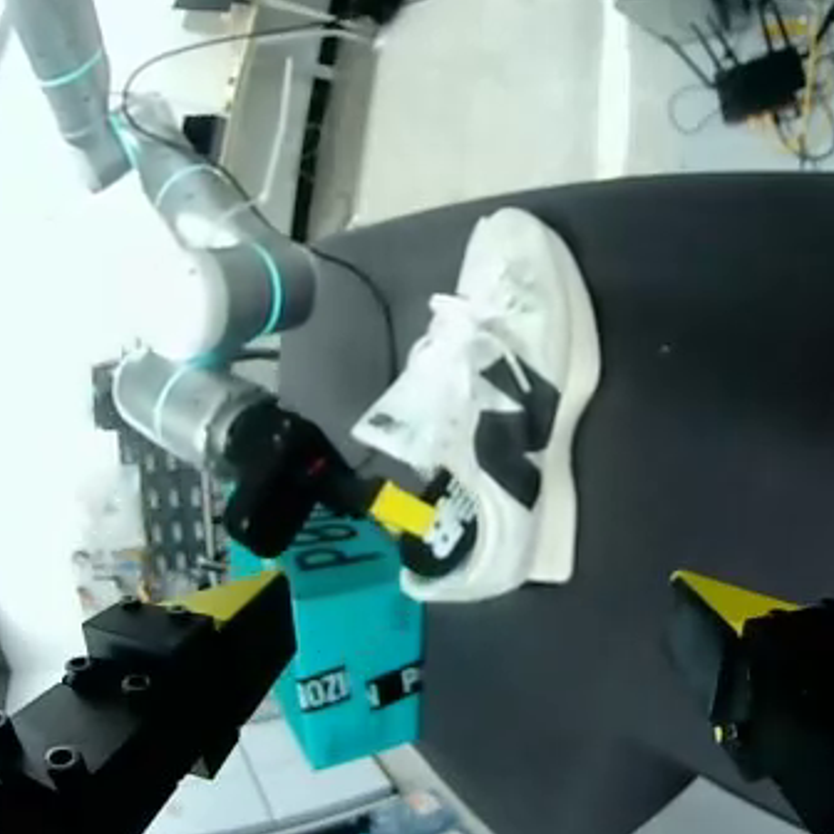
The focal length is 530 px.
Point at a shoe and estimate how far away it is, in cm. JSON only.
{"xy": [482, 410], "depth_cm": 34.3}
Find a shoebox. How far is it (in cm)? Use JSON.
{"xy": [348, 688], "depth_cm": 52.2}
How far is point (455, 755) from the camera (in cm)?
52.8
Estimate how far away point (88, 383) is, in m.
2.494
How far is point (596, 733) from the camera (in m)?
0.355
